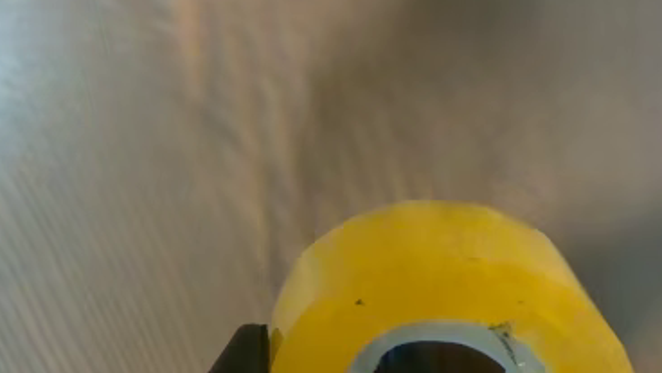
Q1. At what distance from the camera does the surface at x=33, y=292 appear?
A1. Estimated at 21.9cm.

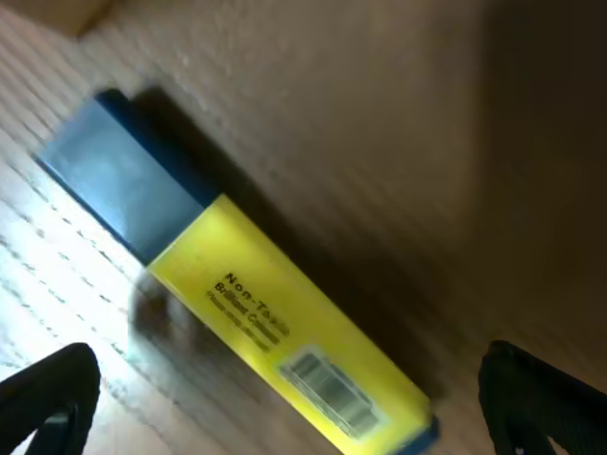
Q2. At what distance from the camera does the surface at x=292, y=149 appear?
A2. Estimated at 10.2cm.

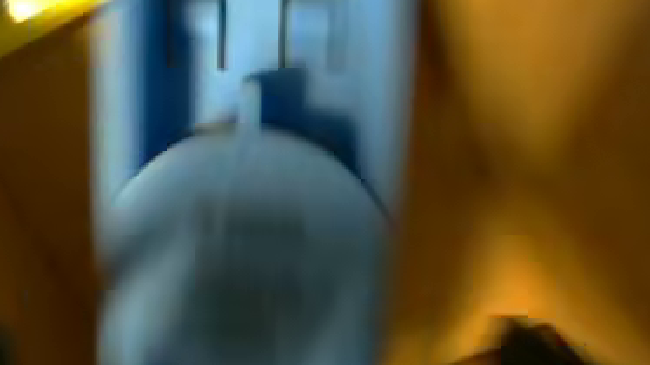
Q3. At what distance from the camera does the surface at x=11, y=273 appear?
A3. Estimated at 14.5cm.

